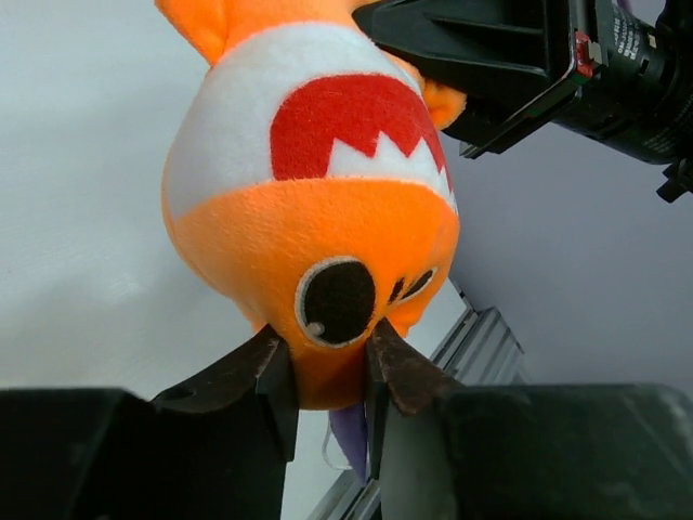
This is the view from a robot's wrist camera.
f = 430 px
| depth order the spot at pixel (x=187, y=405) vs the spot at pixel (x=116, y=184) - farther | The spot at pixel (x=116, y=184) |
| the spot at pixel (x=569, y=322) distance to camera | 612 mm |
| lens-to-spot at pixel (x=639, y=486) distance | 29 mm |
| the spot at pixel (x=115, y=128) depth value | 371 mm |
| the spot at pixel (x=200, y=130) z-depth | 105 mm |
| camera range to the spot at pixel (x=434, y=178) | 114 mm |
